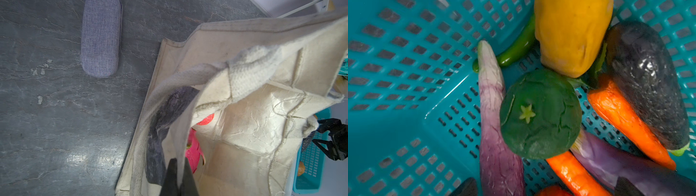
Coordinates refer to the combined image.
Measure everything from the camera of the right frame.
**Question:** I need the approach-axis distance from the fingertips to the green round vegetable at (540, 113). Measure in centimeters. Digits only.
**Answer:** 3.0

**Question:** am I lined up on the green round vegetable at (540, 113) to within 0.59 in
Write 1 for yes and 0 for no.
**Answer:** 0

